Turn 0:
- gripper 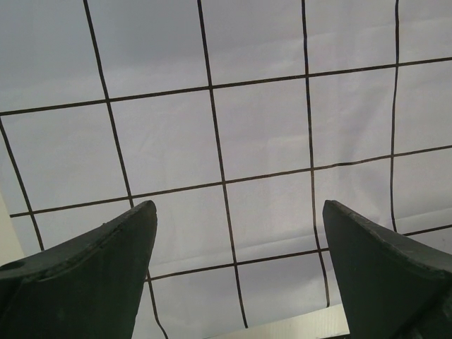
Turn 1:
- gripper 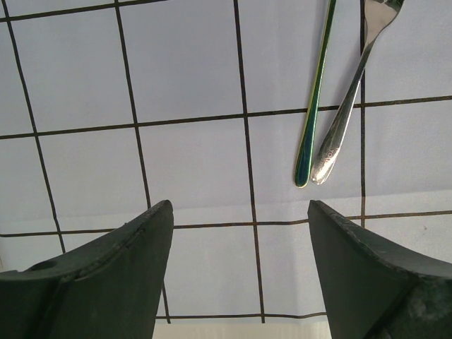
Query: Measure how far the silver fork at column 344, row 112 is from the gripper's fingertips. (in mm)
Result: 112
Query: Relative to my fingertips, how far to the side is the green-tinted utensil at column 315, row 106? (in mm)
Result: right: 52
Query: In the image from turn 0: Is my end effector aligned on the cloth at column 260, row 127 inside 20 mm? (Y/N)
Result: N
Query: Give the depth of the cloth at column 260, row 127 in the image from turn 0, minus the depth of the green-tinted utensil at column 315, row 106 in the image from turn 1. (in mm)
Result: 51
